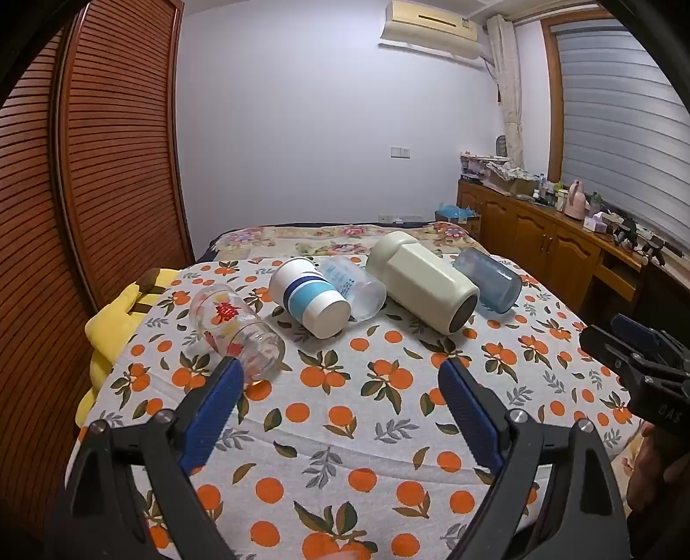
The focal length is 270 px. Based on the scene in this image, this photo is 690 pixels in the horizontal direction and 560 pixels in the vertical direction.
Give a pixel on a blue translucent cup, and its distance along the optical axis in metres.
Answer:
(488,281), 0.331 metres

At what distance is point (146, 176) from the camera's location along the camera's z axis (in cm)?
76.7

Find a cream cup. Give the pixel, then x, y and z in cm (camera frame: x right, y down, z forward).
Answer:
(426, 281), at (9.1, 0.1, 28.8)

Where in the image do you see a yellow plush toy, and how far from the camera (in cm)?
[113, 320], 37.8 cm

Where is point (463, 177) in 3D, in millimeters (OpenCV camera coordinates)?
(1071, -937, 2129)

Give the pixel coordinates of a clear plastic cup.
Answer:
(357, 289)

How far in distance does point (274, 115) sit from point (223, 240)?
1.173 metres

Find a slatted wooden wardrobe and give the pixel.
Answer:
(96,171)

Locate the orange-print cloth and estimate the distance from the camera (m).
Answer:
[344,411], 0.209 m

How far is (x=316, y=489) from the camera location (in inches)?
5.68

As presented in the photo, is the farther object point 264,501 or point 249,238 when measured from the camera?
point 249,238

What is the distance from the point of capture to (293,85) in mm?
1637

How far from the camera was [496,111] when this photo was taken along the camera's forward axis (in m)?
1.871

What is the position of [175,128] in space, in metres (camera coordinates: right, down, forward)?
(-0.805, -0.731, 0.932)

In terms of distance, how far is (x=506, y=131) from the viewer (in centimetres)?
168.7

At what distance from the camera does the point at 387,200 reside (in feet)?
7.269

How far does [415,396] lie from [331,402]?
0.076 metres

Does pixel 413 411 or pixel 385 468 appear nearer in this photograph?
pixel 385 468

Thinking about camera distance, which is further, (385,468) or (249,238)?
(249,238)

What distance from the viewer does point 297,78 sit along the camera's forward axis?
1614mm

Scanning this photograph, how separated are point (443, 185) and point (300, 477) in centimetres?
247.2

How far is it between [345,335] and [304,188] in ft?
6.478

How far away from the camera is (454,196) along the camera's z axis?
2.269m
